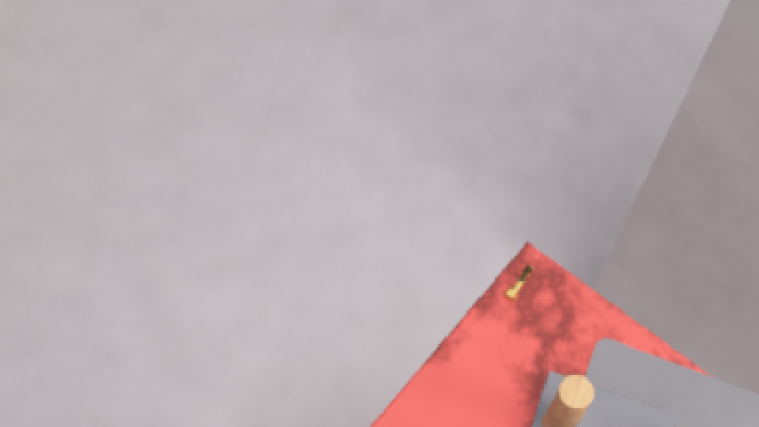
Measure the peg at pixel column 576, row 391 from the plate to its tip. 7 centimeters
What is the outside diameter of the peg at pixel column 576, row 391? 2 centimeters
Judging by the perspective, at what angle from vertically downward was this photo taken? 25°
